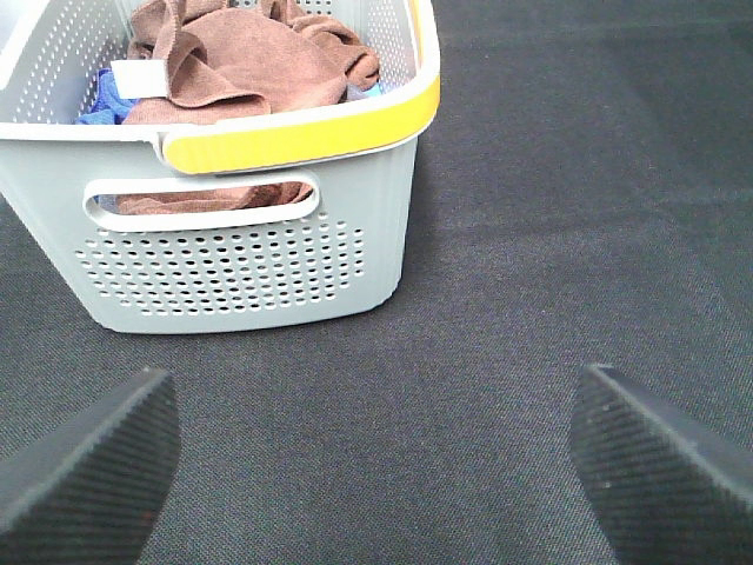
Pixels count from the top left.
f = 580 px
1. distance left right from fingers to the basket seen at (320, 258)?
3.0 cm left.
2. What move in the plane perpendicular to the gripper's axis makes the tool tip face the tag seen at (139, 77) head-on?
16.4 cm left and 4.4 cm up.
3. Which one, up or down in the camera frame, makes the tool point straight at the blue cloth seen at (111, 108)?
Up.
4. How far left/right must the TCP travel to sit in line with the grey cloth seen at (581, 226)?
17.9 cm right.
